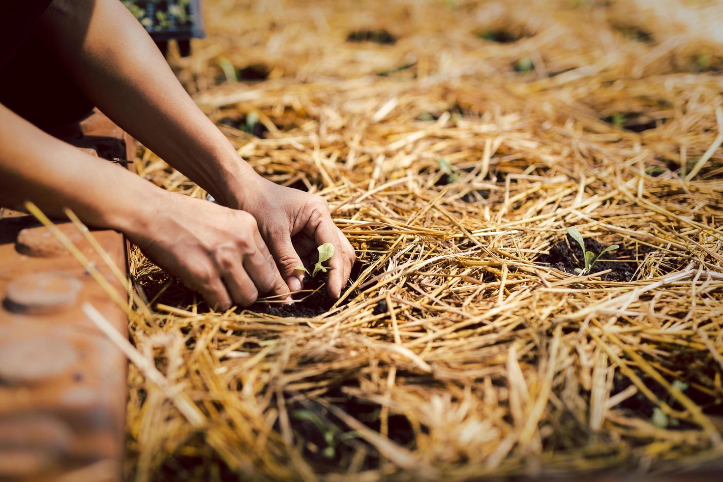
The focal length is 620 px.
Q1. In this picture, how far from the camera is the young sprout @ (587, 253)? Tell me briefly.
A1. Estimated at 596 mm.

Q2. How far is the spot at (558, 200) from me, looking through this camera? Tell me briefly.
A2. Its depth is about 728 mm.

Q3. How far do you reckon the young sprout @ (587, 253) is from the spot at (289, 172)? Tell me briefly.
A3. Just about 376 mm.

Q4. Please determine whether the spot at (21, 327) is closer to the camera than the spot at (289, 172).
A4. Yes.

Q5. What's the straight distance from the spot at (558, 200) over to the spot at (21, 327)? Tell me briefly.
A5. About 563 mm.

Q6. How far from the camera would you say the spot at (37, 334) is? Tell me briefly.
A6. Roughly 427 mm from the viewpoint.

